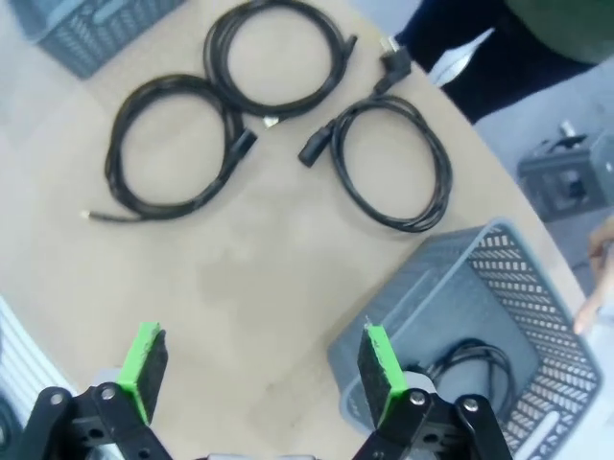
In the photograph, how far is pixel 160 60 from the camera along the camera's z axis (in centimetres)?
36.0

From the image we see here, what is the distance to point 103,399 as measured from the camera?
0.08 m

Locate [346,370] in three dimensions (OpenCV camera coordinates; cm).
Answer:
(3.5, 11.7, 29.6)

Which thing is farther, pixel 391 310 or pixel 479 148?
pixel 479 148

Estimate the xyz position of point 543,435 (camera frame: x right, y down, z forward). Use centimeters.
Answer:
(30.5, 25.4, 32.5)

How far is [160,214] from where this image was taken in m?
0.35

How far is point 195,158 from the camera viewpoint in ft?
1.20

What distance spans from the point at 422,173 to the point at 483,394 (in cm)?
30.8

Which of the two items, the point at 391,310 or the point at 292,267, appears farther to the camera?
the point at 292,267

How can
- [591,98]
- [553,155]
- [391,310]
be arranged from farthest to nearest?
[591,98]
[553,155]
[391,310]

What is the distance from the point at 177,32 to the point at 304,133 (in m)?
0.21

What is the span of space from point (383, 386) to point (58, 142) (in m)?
0.44

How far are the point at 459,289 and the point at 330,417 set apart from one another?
220mm

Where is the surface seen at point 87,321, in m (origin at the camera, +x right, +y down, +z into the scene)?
(-0.259, 0.098, 0.349)

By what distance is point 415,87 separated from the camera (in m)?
0.40

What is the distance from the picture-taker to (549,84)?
0.55 metres

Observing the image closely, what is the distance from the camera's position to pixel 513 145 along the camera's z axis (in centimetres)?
134.7

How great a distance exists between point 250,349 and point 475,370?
0.954ft

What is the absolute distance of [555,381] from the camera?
37.3cm

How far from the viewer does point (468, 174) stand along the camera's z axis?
407 mm

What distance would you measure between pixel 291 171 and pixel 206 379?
255mm

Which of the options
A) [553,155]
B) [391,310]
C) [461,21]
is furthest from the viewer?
[553,155]

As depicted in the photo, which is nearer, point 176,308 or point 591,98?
point 176,308
